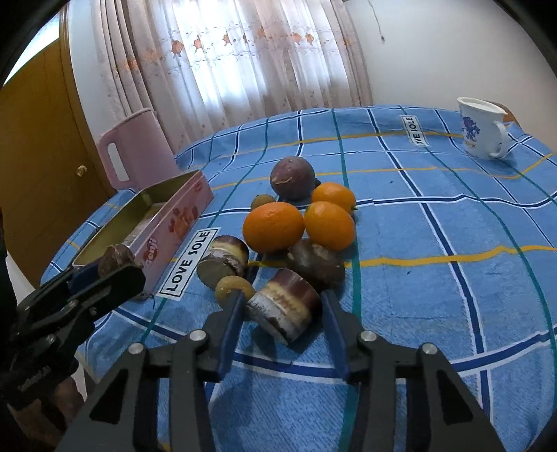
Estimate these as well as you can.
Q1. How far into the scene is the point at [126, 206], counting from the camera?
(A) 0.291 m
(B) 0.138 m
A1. (A) 0.291 m

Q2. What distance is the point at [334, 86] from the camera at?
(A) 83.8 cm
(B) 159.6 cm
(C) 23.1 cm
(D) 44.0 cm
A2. (B) 159.6 cm

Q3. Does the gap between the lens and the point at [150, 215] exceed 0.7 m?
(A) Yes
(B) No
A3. (B) No

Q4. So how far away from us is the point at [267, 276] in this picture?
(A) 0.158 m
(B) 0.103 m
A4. (A) 0.158 m

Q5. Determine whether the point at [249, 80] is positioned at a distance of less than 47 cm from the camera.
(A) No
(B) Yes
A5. (A) No

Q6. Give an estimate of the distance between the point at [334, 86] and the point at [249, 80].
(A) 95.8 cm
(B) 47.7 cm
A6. (A) 95.8 cm

